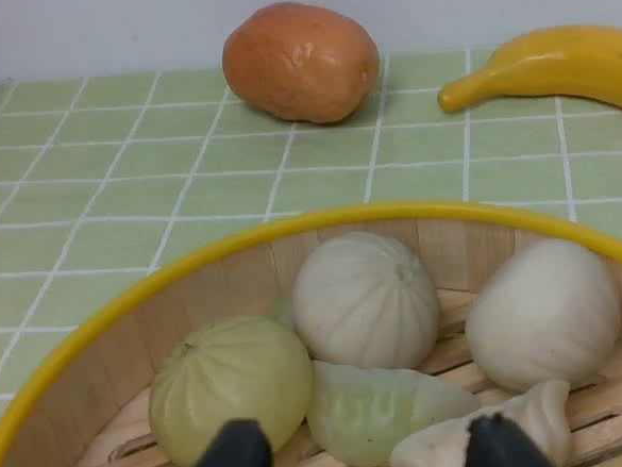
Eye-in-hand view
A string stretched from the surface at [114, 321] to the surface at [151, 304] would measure 14 millimetres.
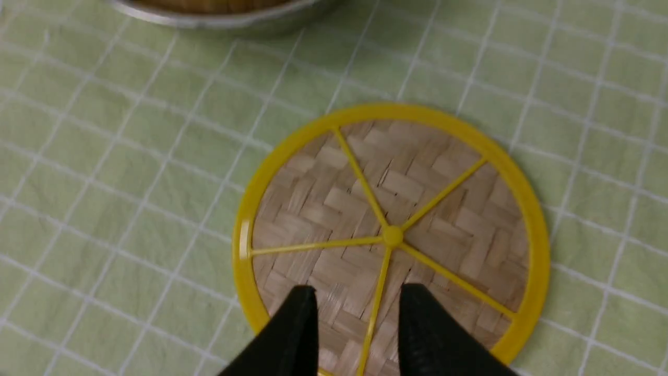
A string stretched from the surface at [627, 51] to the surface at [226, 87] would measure 309 millimetres.
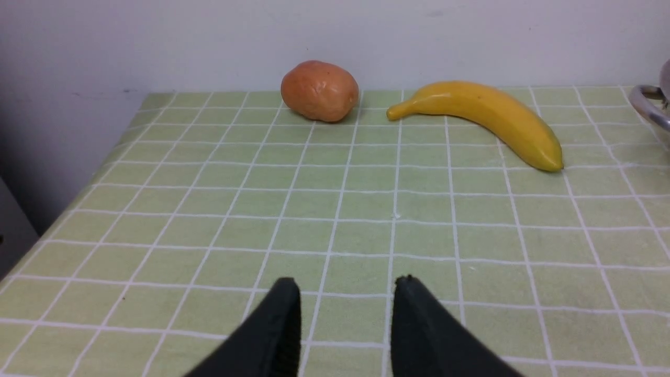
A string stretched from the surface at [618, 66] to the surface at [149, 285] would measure 504 millimetres.
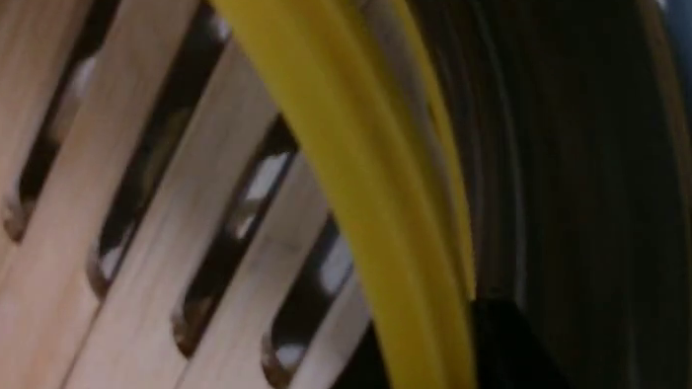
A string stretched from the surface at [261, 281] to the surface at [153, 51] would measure 35 millimetres.
